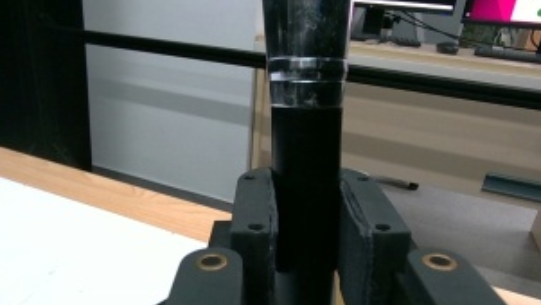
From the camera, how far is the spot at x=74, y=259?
0.321 m.
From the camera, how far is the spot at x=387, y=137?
1.320 m.
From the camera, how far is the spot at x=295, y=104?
0.088 m.
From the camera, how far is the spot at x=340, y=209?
0.093 m.
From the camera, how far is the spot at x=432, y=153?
1.280 m.
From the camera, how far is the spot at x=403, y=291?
0.070 m.
